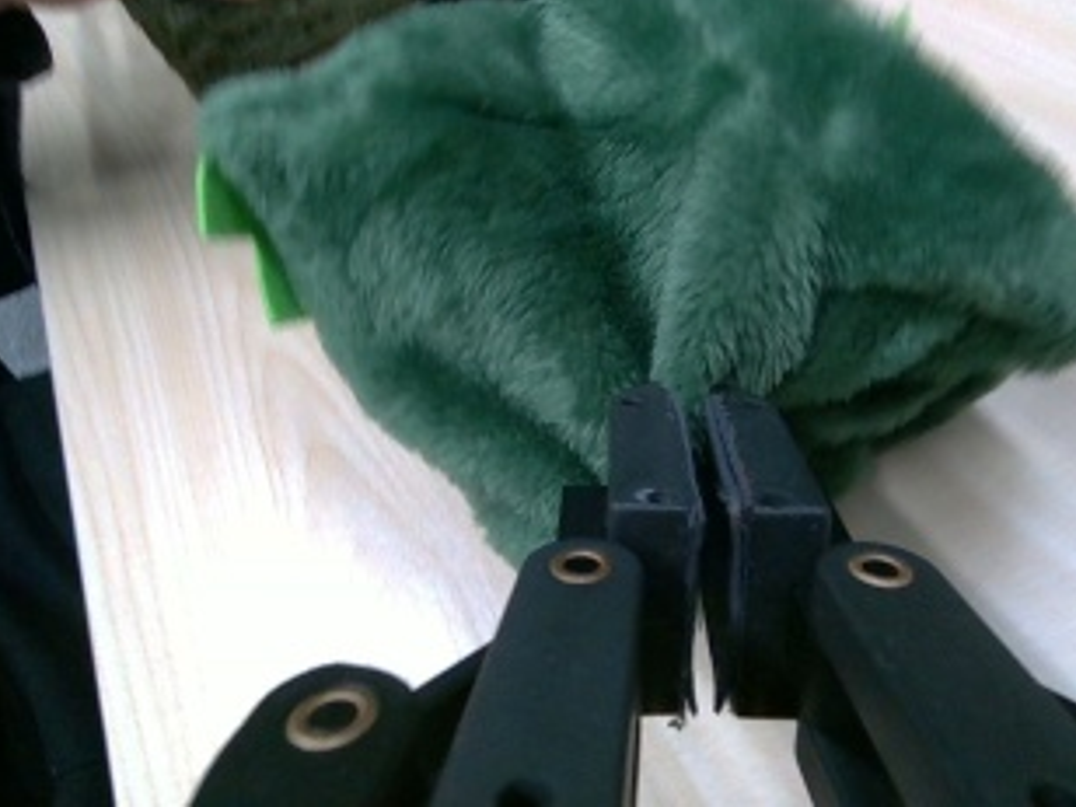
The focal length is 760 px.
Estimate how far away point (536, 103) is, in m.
0.116
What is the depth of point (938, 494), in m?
0.159
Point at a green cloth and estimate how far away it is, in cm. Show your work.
Pixel: (630, 179)
Edge pixels: (337, 361), (980, 109)
Size in pixels = sqrt((980 - 337)^2 + (361 - 109)^2) = 691 px
Real size ≈ 10.5 cm
Distance from the camera = focal length * real size / size in pixels = 760 * 10.5 / 691 = 11.5 cm
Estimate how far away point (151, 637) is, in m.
0.187
